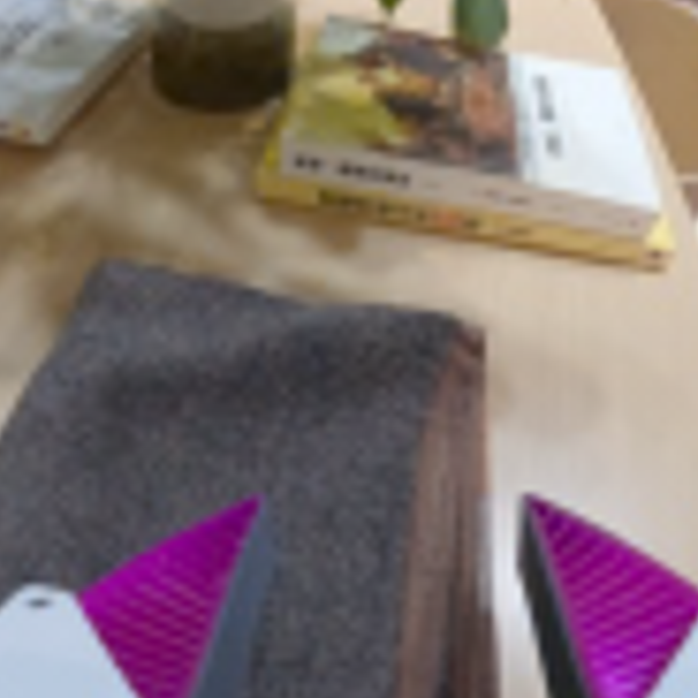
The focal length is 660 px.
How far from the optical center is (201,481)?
20.7 cm

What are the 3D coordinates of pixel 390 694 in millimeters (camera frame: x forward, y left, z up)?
(181, -11, -105)

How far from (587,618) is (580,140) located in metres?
0.31

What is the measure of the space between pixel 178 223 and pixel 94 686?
0.28m

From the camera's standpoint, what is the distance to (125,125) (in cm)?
37.7

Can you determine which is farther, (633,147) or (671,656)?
(633,147)

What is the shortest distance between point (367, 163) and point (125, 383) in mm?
174

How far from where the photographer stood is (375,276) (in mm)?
323

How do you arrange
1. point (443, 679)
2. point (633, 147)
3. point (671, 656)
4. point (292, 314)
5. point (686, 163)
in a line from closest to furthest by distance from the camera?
1. point (671, 656)
2. point (443, 679)
3. point (292, 314)
4. point (633, 147)
5. point (686, 163)

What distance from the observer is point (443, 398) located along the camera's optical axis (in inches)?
9.58

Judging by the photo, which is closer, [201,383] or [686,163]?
[201,383]

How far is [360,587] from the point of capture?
198 mm

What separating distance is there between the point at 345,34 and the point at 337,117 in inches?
3.80

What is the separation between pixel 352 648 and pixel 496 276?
207mm

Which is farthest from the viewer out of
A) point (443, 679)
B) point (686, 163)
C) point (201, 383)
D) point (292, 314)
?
point (686, 163)

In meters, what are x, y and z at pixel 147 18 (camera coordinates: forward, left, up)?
(0.420, 0.149, 0.231)

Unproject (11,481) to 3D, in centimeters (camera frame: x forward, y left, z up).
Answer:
(19.2, 10.8, -4.6)

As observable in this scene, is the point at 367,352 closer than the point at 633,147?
Yes

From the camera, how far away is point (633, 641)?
0.10m

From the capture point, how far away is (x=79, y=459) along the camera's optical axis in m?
0.20

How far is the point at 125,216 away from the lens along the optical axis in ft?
1.08

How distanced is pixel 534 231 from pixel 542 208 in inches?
0.55

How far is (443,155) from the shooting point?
0.33 m
